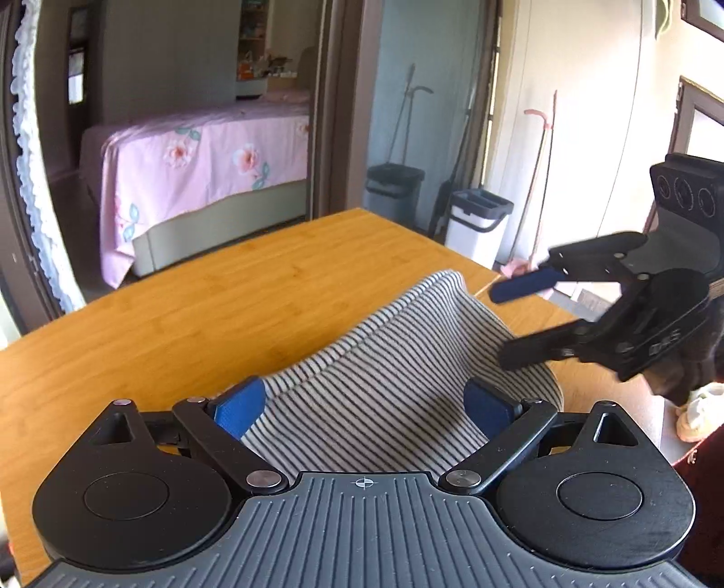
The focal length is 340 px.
> whats closer to the camera point column 572, row 178 or point column 388, row 510
point column 388, row 510
> The pink bed — depth, in centimeters? Number only.
106.4
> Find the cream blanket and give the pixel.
not visible
